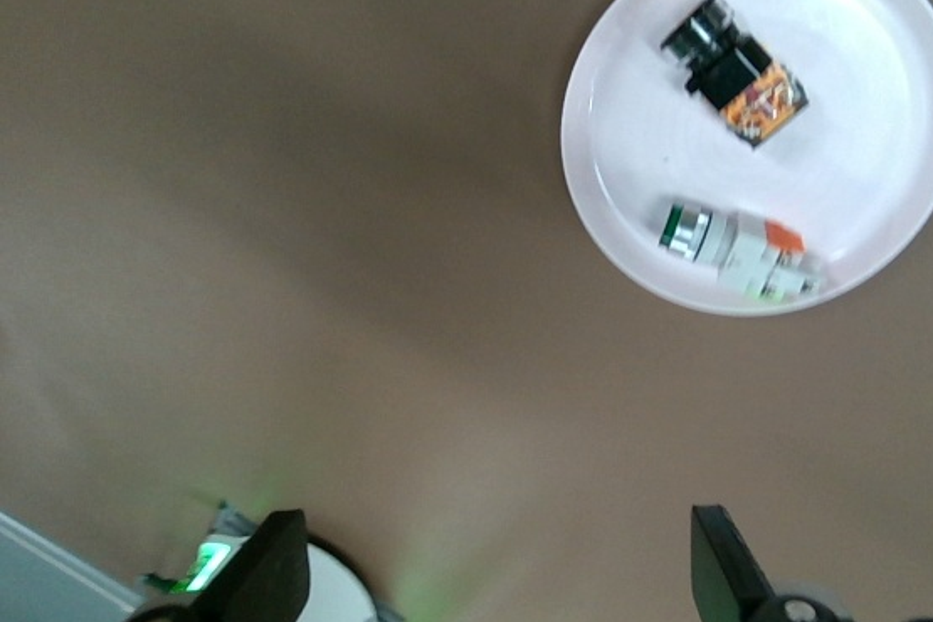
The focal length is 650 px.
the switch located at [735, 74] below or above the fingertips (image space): Above.
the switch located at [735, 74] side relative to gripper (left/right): Right.
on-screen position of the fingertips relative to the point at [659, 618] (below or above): Above.
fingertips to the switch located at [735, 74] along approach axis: 14.2 centimeters.
